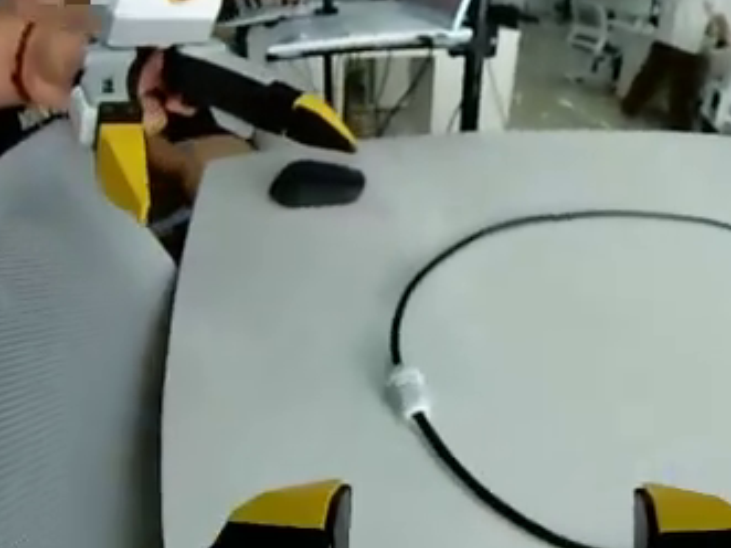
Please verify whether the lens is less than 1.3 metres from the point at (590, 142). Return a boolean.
true
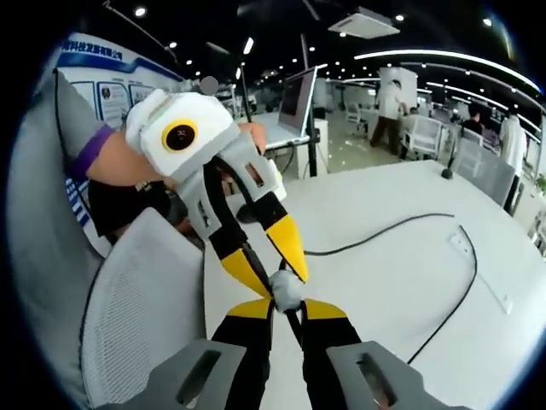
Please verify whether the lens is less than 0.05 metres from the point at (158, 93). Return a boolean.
false
